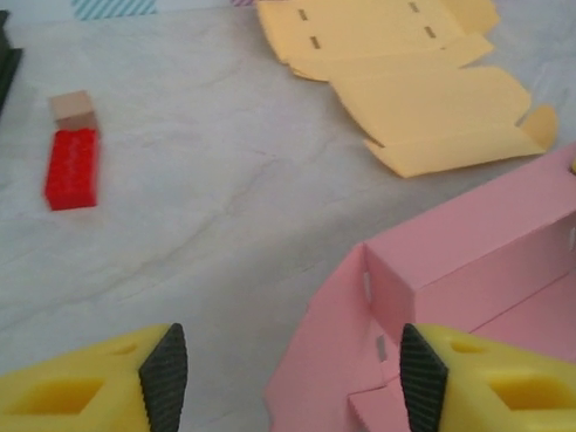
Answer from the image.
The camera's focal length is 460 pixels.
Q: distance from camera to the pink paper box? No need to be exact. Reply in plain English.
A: 26 centimetres, roughly.
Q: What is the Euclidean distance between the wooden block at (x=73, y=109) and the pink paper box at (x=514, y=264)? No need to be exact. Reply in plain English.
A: Close to 33 centimetres.
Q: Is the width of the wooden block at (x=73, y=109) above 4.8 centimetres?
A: No
